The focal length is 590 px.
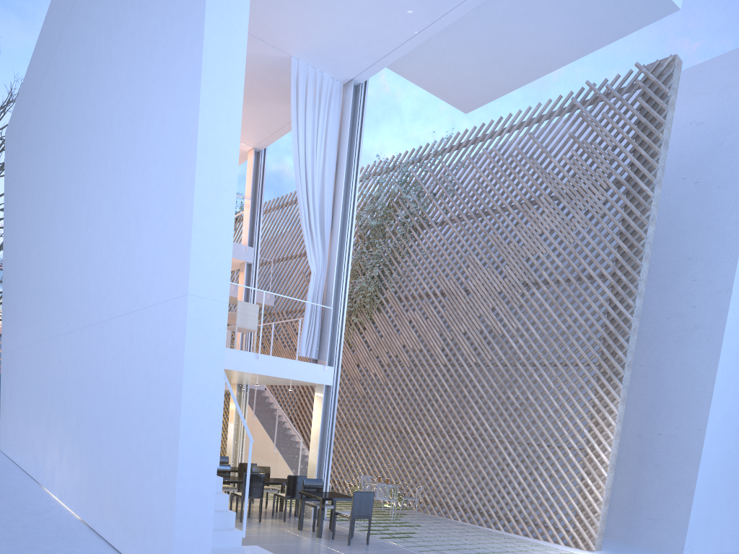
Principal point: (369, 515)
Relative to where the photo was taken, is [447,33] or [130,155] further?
[447,33]

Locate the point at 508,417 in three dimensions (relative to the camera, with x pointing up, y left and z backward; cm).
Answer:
(99, -140, -600)

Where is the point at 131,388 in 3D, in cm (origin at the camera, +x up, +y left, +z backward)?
(71, 133, -333)

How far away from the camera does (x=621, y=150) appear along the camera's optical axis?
5.18 metres

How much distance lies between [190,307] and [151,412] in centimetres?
65

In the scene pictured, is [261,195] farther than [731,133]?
Yes

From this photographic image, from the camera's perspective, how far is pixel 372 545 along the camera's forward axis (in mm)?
4549

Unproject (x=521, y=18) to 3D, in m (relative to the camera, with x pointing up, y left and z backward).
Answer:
(3.63, -1.11, -4.34)

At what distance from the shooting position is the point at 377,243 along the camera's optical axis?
288 inches

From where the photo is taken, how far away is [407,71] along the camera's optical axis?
16.8 feet

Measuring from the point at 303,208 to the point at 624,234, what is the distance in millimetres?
2789

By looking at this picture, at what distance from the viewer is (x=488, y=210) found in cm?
612

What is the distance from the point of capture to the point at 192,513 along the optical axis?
9.25 feet

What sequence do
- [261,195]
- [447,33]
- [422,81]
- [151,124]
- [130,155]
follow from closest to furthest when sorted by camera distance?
[151,124], [130,155], [447,33], [422,81], [261,195]

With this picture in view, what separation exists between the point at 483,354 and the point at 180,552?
4384 mm

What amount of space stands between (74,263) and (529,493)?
14.4ft

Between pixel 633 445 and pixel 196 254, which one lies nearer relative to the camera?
pixel 196 254

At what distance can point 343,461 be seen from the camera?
7.95m

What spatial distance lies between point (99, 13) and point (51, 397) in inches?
113

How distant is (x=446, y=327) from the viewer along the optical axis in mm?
6561

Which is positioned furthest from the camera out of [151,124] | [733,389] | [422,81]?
[733,389]

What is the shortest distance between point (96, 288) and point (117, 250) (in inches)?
21.6

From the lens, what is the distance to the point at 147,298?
3.09 metres
